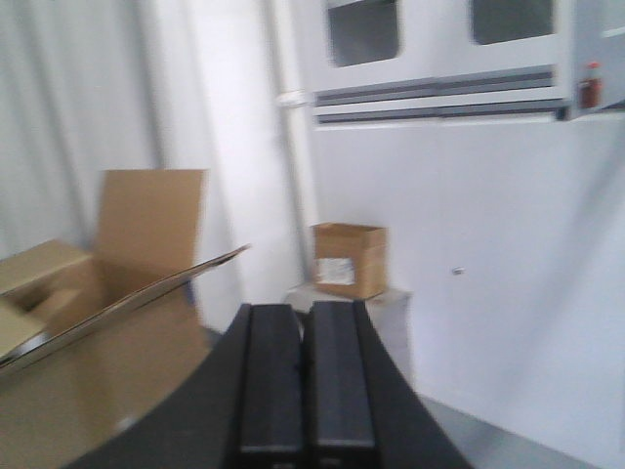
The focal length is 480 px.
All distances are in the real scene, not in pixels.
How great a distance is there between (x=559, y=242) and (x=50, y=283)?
119.1 cm

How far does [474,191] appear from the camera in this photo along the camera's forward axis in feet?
3.944

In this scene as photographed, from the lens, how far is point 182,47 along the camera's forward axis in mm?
1453

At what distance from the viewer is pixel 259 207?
166.0 centimetres

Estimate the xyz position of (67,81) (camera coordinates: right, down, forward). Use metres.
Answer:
(-0.637, -0.358, 1.321)

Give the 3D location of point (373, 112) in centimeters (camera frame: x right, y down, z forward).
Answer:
(19.8, -28.3, 136.1)

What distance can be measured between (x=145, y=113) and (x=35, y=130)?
11.46 inches

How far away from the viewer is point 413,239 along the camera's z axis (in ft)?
4.506

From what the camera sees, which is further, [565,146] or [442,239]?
[442,239]

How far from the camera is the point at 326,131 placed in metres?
1.504

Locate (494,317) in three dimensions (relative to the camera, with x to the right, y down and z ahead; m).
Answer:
(0.494, 0.267, 1.258)

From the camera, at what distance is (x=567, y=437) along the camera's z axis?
1.204 meters

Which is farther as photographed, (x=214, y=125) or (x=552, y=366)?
(x=214, y=125)

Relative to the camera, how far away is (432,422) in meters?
0.076

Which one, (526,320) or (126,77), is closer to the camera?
(526,320)

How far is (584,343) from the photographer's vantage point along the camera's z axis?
3.644ft

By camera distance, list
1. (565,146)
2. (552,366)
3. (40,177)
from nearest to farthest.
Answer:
1. (565,146)
2. (552,366)
3. (40,177)

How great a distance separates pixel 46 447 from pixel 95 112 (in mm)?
892

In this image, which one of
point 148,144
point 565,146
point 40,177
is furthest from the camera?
point 148,144

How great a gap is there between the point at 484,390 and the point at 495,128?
0.721 meters

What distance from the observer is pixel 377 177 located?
140.9cm

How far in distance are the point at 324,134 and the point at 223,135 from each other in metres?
0.325

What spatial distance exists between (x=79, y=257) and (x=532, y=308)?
1.128m
